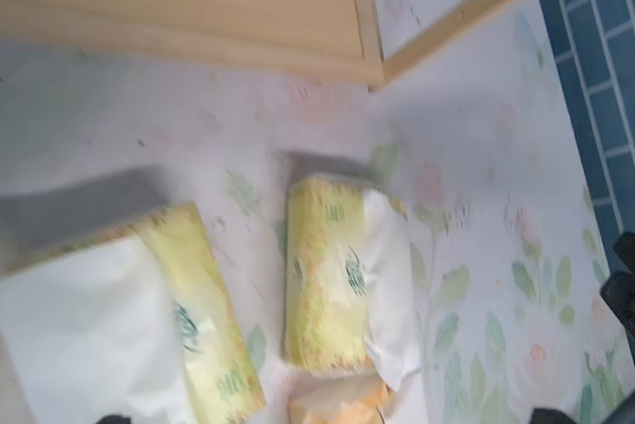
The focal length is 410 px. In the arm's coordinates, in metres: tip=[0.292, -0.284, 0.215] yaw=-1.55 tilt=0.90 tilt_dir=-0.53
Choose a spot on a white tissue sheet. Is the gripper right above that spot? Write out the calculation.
White tissue sheet: pixel (82, 312)
Where the gripper would land: (170, 353)
Error right in the picture ≈ -0.044 m
Error up in the picture ≈ 0.020 m
Picture right, in the arm's axes = (cos(yaw), sin(yaw)) = (cos(-1.55), sin(-1.55)) = (0.021, -1.000)
Picture up, in the arm's axes = (-sin(yaw), cos(yaw)) = (1.000, 0.021)
Move = error right · picture right + error up · picture up = -0.044 · (0.021, -1.000) + 0.020 · (1.000, 0.021) = (0.019, 0.044) m
Target = tip + move = (0.292, -0.284) + (0.019, 0.044) = (0.311, -0.240) m
Distance to move = √(0.019² + 0.044²) = 0.048 m
Lined up (within 0.02 m)? 0.048 ≥ 0.02, so no
